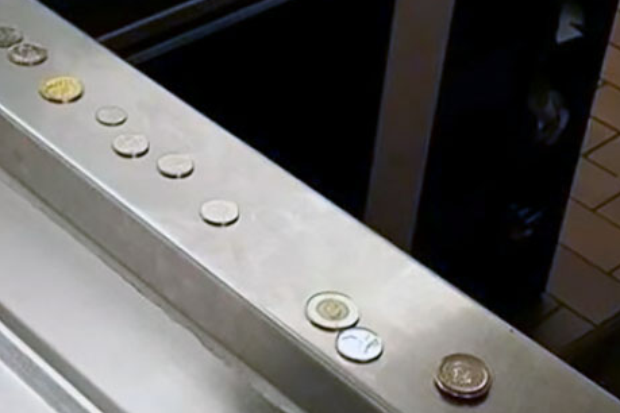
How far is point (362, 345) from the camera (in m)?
0.78
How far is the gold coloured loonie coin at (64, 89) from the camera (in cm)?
94.7
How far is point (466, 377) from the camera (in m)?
0.76
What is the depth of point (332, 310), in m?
0.80
